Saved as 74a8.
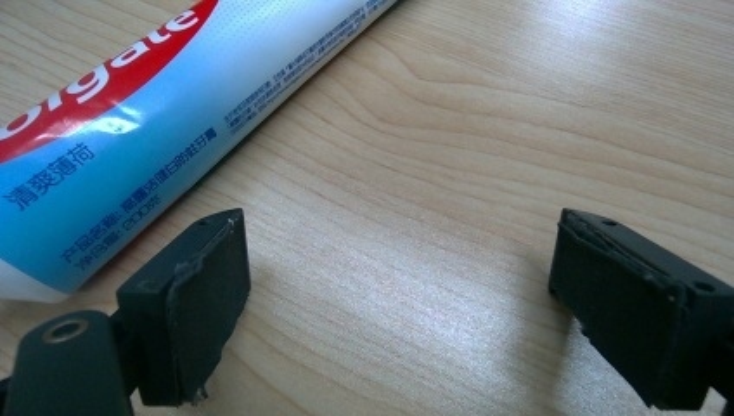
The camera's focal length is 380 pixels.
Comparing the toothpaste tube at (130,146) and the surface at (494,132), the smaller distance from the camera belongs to the toothpaste tube at (130,146).
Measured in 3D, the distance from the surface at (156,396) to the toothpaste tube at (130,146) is 2.3 inches.
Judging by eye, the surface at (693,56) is 5.7 inches from the camera.
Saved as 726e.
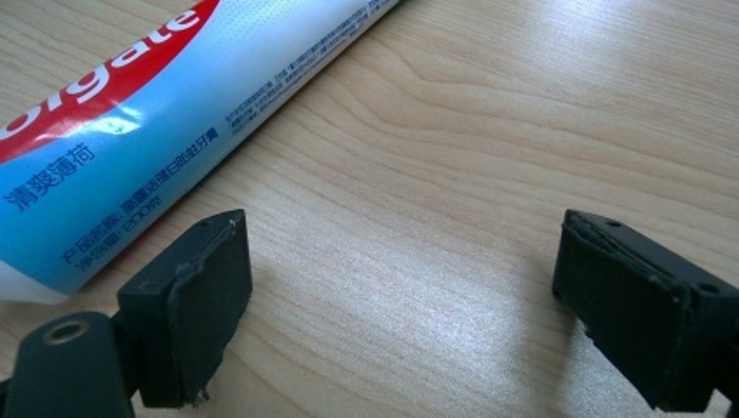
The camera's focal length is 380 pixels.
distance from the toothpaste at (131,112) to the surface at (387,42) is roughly 3.8 inches
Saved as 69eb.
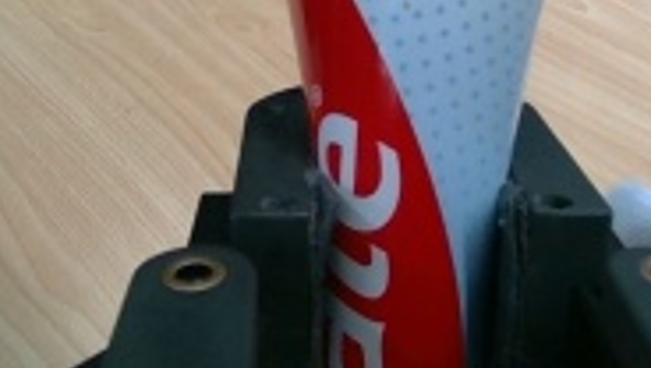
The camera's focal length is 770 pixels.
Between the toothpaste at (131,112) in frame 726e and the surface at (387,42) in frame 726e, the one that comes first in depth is the toothpaste at (131,112) in frame 726e.
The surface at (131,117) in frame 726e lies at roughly 3.6 inches from the camera.
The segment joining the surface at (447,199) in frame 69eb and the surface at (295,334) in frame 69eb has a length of 0.8 inches.
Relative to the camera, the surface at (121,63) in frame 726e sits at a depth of 3.8 inches.
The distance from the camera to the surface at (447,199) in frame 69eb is 3.1 inches.
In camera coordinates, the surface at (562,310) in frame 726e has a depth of 4.0 inches.
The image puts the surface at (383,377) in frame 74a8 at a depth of 3.7 inches.
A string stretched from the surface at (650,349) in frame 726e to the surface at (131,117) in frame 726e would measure 4.6 inches.
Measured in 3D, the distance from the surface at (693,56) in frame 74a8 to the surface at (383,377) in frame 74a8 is 6.6 inches.
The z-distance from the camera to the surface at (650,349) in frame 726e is 2.4 inches.
